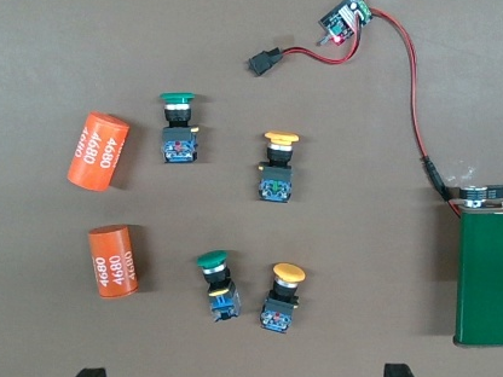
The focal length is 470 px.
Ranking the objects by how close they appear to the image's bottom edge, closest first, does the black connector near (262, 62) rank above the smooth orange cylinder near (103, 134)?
no

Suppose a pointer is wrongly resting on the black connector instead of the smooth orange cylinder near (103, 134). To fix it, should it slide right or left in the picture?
left

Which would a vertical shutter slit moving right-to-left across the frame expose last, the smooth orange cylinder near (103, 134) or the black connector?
the smooth orange cylinder

